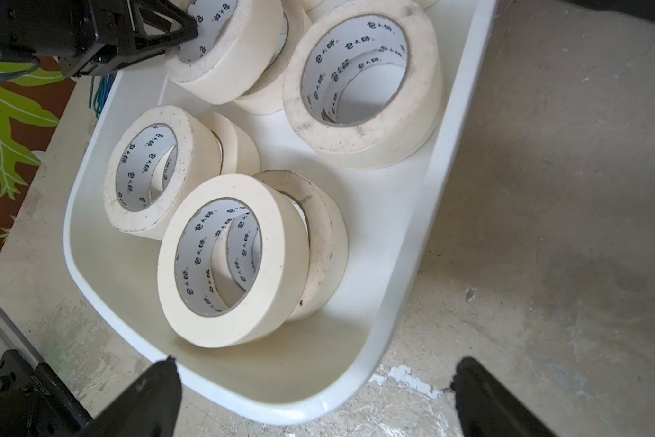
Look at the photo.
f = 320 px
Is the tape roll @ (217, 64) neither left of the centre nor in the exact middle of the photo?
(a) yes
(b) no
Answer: (b) no
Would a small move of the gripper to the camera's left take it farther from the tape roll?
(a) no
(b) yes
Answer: (a) no
